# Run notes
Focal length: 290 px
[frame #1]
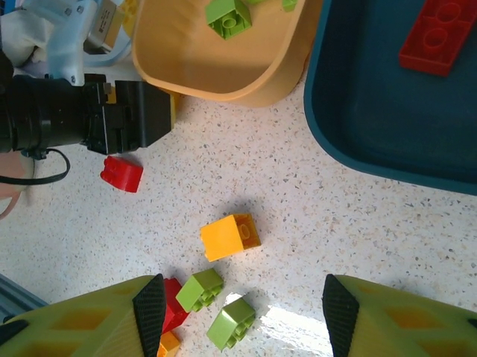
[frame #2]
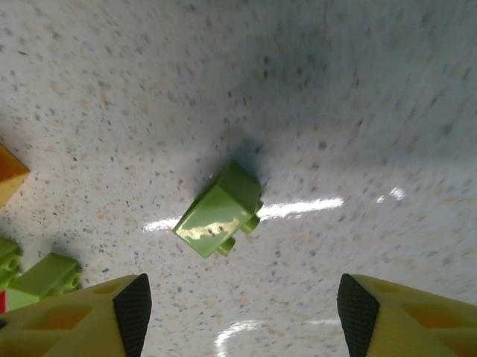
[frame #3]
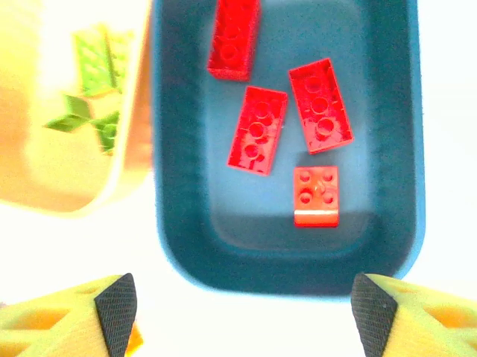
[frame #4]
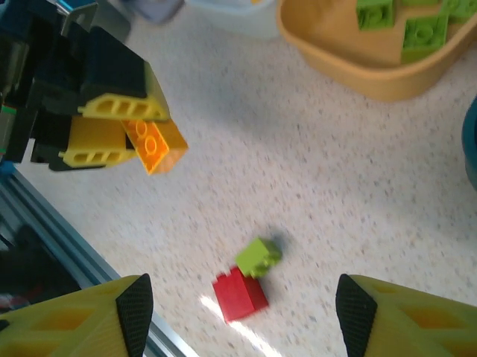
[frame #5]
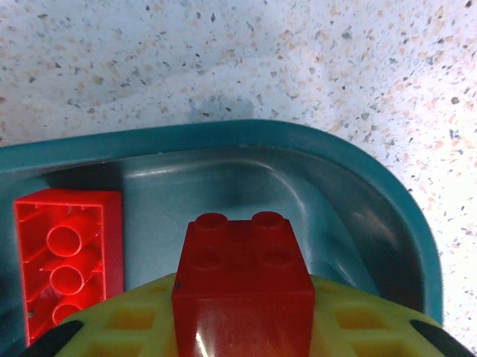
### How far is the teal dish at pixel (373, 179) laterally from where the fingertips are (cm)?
3.0 centimetres to the right

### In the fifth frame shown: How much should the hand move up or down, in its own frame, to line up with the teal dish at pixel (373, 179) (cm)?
4.3 centimetres up

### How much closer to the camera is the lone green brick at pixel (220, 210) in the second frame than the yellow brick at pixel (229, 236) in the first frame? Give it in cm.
13.1 centimetres

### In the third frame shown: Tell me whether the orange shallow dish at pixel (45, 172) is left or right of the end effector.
left

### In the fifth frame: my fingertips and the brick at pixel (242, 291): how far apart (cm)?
around 2.8 centimetres

